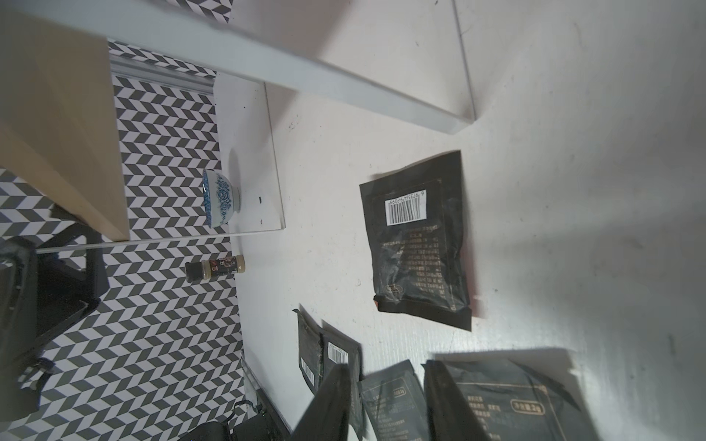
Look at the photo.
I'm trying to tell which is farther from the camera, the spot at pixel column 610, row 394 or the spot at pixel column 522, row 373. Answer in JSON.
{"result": "spot at pixel column 522, row 373"}
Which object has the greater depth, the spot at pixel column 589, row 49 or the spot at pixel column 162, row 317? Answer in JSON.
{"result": "spot at pixel column 162, row 317"}
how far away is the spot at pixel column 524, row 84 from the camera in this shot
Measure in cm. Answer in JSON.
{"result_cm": 10.1}
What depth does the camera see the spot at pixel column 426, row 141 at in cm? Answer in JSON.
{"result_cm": 14.0}
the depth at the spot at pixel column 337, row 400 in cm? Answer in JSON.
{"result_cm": 7.7}
